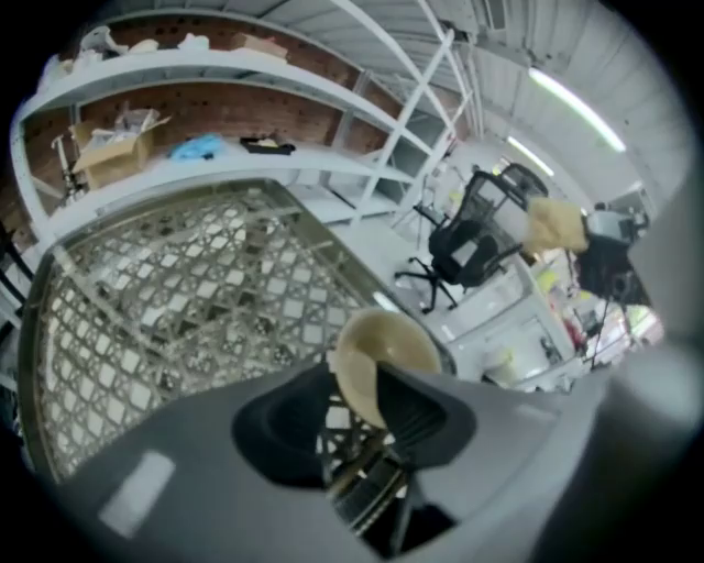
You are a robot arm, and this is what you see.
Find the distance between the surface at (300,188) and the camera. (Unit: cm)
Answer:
141.7 centimeters.
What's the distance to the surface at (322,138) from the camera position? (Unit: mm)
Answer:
1280 millimeters.
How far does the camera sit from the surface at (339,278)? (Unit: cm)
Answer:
27.6 centimeters.
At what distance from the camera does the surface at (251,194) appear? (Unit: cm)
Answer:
33.3 centimeters.
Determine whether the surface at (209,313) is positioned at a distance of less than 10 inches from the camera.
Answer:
Yes.
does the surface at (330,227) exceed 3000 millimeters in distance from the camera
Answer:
No.
